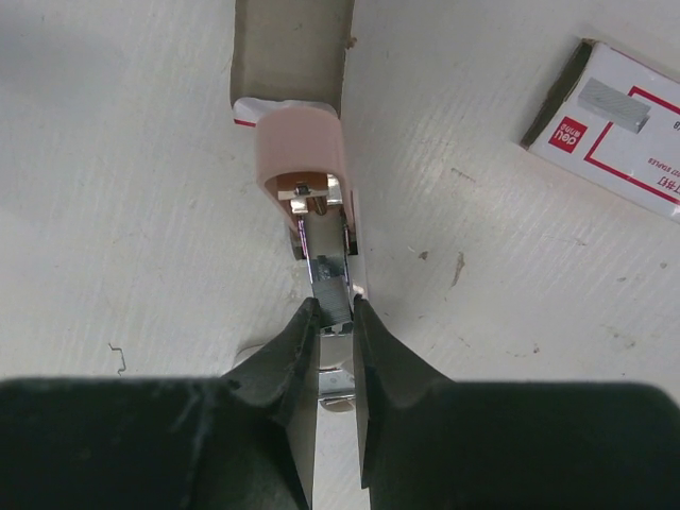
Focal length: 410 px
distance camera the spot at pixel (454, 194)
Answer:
Depth: 16.5 cm.
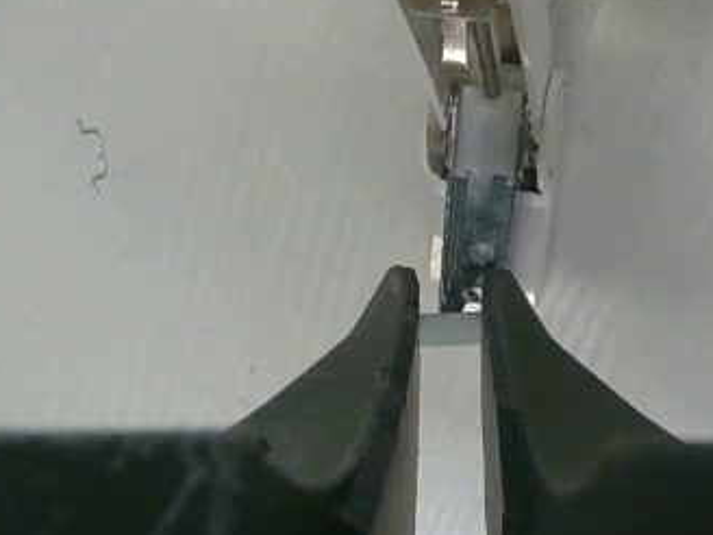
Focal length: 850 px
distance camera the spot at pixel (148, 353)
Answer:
Depth: 24.3 cm.
